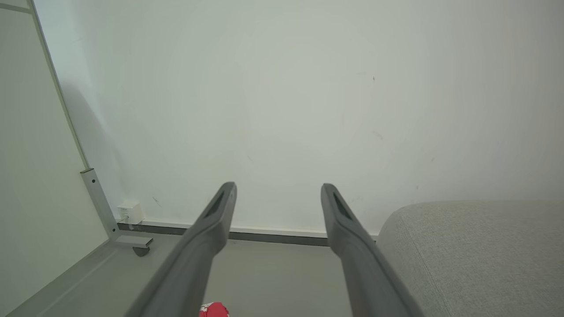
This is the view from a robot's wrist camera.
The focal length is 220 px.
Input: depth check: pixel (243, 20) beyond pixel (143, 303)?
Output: Yes
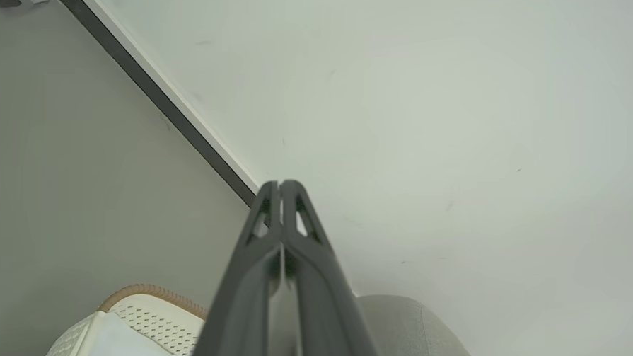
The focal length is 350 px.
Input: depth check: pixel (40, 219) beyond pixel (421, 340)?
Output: No
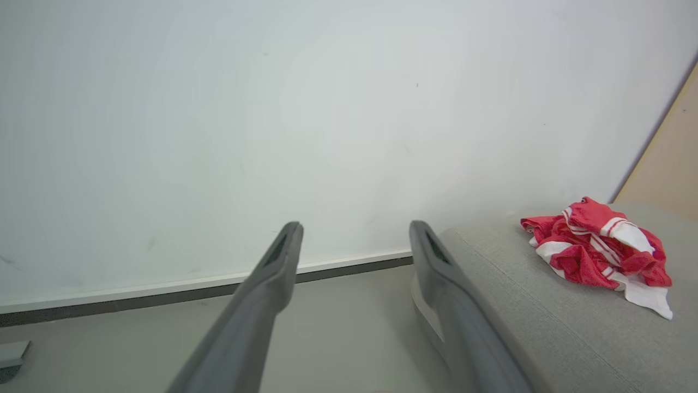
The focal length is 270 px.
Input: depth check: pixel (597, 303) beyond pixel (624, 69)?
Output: No
